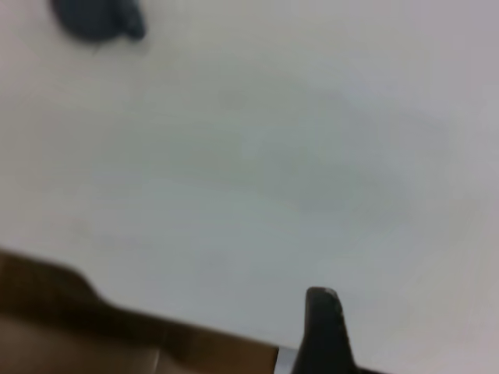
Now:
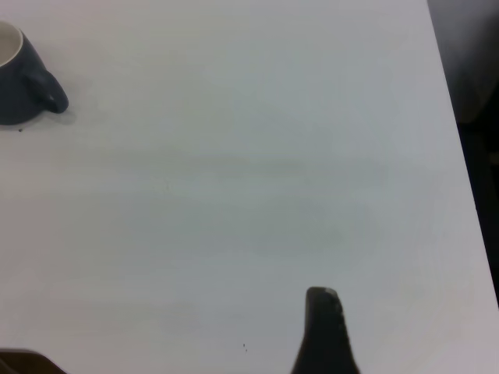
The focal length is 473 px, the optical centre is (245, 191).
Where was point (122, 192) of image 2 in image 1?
[183, 129]
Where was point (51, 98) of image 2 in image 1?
[132, 23]
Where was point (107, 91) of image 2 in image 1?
[185, 24]
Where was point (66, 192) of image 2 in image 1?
[131, 119]
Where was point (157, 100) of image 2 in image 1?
[232, 42]
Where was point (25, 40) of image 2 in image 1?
out of view
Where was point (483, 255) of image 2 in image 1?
out of view
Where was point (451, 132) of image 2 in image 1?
out of view
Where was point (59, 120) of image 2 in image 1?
[135, 45]
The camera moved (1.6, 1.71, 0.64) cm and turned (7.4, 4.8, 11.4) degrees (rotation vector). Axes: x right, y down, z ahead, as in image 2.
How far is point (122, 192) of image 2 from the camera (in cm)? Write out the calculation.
Match in image 1: (183, 129)
Lens distortion: small
With the camera's turn undone = (183, 129) rotated by (-7.4, -4.8, -11.4) degrees = (138, 207)
Parallax in x = 138 - 122 = 16 px
Pixels from centre = 138 - 245 = -107 px
Depth = (focal length * move right - pixels from centre * move ahead) / parallax = (473 * 1.6 - (-107) * 0.64) / 16 = (756.8 - (-68.48)) / 16 = 825.28 / 16 = 51.6 cm
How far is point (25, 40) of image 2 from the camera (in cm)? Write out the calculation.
Match in image 1: out of view, so can't triangulate
Depth: about 50.0 cm
